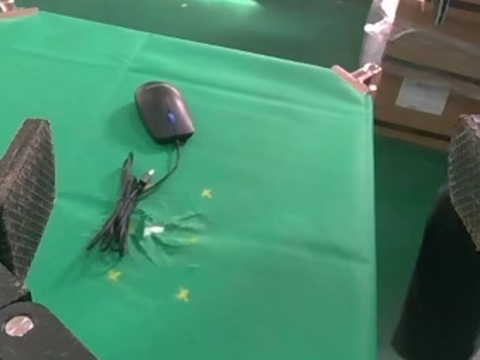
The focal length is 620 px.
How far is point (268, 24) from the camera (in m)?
2.612
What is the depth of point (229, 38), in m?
2.477
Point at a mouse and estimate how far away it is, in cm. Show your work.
Position in the image: (163, 109)
Endpoints: (143, 123), (185, 102)
Apparent size = √((185 - 143)² + (123 - 102)²) = 47 px
Real size ≈ 5.8 cm
Distance = focal length · real size / apparent size = 620 · 5.8 / 47 = 76.5 cm
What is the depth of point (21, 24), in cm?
96.0
